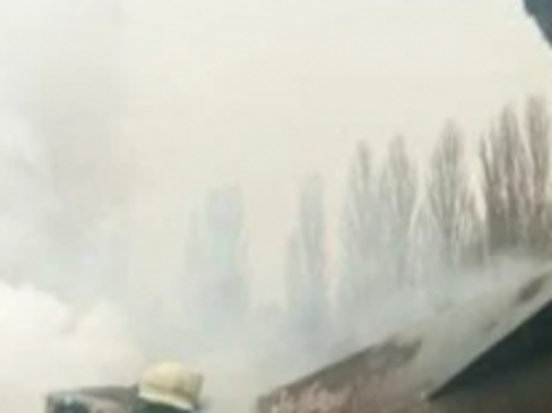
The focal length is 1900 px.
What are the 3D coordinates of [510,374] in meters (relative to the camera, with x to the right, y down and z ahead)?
(1.77, 1.26, 14.23)

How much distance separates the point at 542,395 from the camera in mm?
14055

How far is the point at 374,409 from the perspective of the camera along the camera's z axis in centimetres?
1548

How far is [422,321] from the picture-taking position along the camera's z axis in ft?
52.6

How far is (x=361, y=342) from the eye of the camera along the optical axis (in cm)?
2038

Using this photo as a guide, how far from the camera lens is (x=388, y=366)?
15.7 m

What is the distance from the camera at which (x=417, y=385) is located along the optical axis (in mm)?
15010

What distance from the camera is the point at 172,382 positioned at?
782 cm

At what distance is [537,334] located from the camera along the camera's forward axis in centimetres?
1385

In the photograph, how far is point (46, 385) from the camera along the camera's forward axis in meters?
23.5
